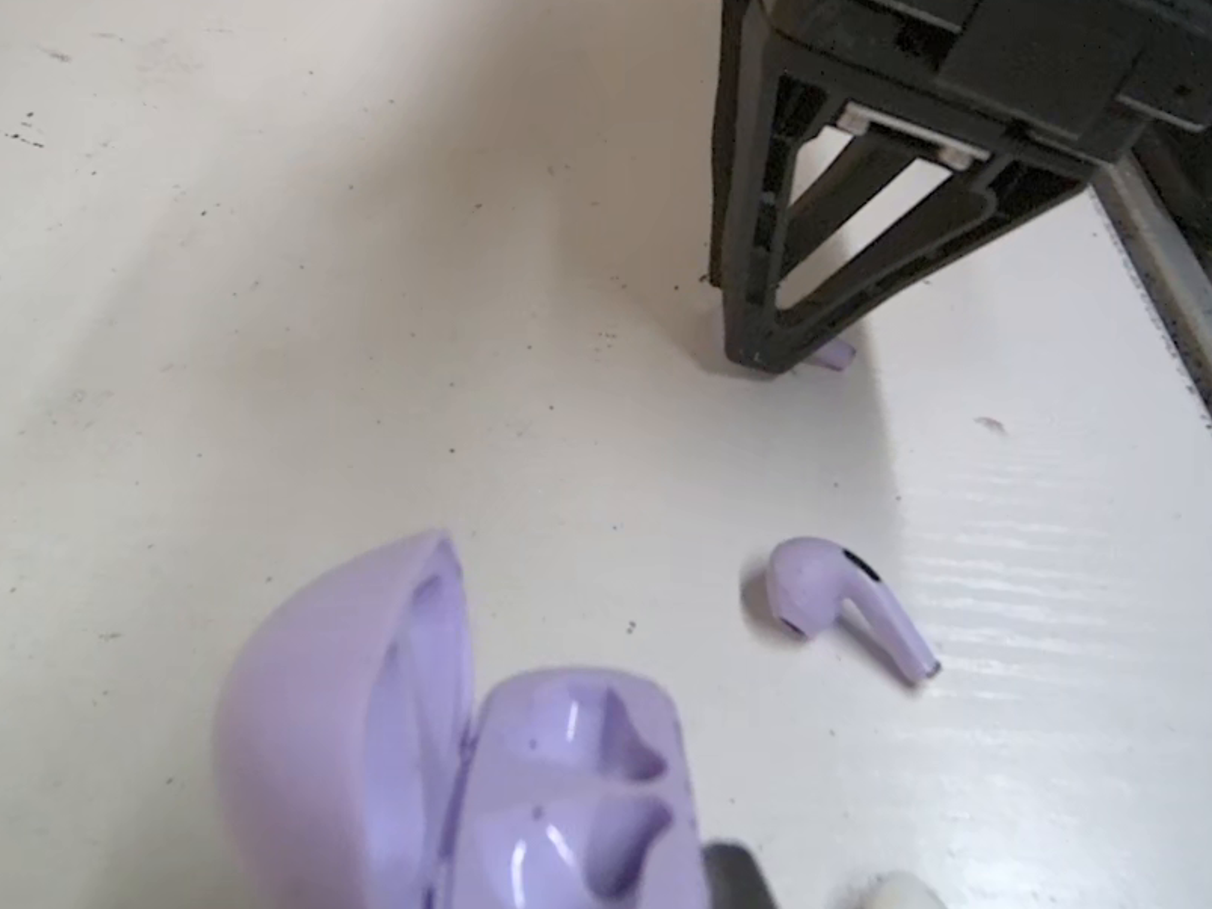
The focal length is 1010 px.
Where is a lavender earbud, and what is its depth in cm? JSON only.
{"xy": [823, 577], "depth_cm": 17.7}
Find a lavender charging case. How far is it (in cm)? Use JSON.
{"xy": [491, 847], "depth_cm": 8.1}
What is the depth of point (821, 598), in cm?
17.7
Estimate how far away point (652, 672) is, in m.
0.18
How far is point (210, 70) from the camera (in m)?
0.34
